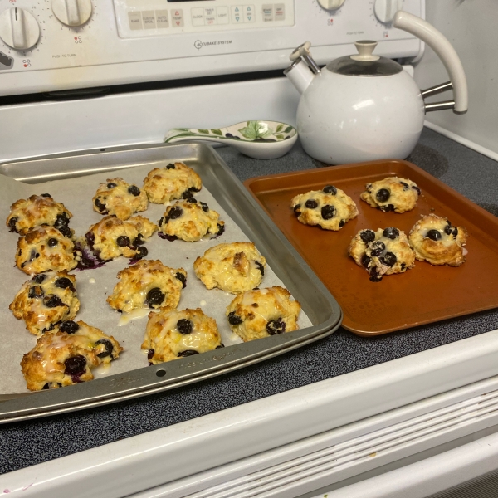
Range to the kettle handle near x=444, y=56, in m? A rough figure will do. -> 0.93 m.
Range to the kettle lid knob near x=365, y=51, in m? A rough figure will do. -> 0.94 m.
Range to the kettle spout near x=301, y=67, in m? A rough figure will do. -> 0.97 m.
Range to the blueberry scone near x=67, y=356, in m? A rough figure will do. -> 0.71 m.
Range to the white tea kettle near x=368, y=99, in m? A rough figure will do. -> 0.92 m.
